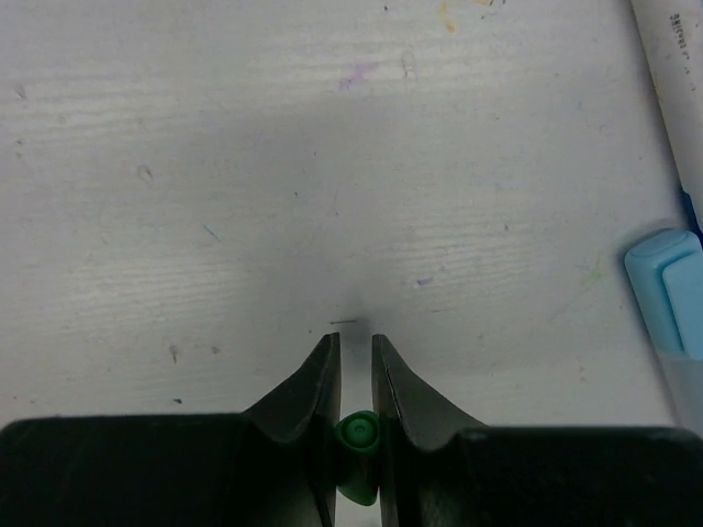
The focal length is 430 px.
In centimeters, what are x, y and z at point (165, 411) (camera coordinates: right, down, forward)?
(-7.5, 5.4, 16.4)

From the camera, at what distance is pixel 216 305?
152 mm

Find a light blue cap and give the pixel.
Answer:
(669, 288)

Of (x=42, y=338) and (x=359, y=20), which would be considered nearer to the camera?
(x=359, y=20)

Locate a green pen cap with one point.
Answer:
[357, 437]

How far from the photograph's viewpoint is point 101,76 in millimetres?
128

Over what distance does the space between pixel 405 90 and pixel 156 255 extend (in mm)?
98

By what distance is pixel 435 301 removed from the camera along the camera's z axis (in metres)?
0.16

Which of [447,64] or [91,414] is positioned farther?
[91,414]

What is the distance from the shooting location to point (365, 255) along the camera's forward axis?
150 millimetres

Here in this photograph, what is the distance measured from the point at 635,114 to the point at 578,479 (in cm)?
14.8

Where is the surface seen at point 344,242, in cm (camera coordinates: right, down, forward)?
(-0.5, -1.0, 14.8)

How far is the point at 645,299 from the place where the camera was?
0.15 meters

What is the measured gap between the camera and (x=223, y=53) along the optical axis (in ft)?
0.42

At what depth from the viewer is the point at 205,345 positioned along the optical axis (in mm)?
157

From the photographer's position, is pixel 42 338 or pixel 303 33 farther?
pixel 42 338

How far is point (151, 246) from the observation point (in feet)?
0.47

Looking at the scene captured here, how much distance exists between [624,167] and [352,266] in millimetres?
99

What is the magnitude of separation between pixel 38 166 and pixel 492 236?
0.15m

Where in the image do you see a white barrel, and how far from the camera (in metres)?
(670, 66), 0.127 metres
